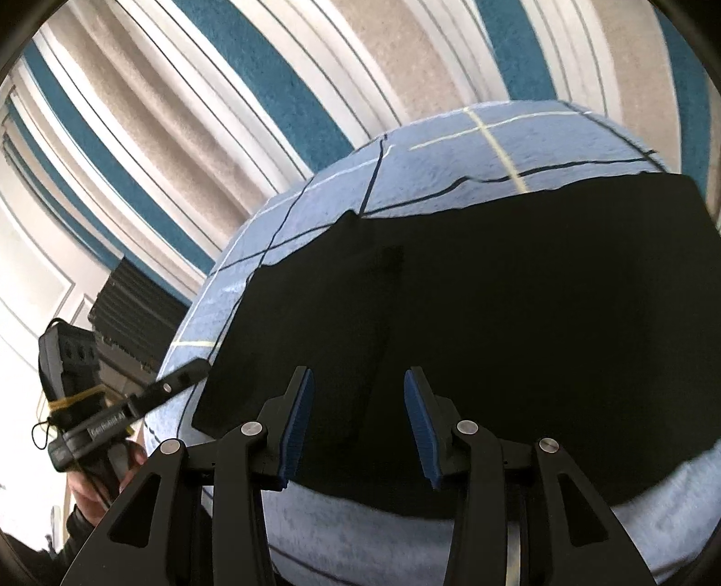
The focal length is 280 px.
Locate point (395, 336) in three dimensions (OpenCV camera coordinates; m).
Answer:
(0.020, 0.025, 0.161)

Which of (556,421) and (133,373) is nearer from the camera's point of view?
(556,421)

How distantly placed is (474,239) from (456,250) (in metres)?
0.014

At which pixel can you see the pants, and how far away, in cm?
(518, 326), 12.1 cm

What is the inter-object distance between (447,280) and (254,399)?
0.161 metres

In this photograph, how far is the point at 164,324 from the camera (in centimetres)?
110.6

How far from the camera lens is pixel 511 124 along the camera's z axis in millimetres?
272

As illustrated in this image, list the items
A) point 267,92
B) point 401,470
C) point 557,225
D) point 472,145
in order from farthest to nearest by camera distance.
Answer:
point 267,92, point 472,145, point 557,225, point 401,470

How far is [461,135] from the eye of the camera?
1.012 feet

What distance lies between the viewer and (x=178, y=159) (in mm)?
583

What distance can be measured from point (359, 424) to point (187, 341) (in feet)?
1.111

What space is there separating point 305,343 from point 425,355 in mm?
92

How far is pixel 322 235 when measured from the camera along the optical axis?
28.0 centimetres

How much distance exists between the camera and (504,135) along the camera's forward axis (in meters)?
0.260

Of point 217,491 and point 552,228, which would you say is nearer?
point 217,491

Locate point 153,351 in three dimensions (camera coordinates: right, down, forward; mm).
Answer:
(-1025, 280, 1093)

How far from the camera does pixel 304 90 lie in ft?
1.412

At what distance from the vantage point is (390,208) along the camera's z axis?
270mm
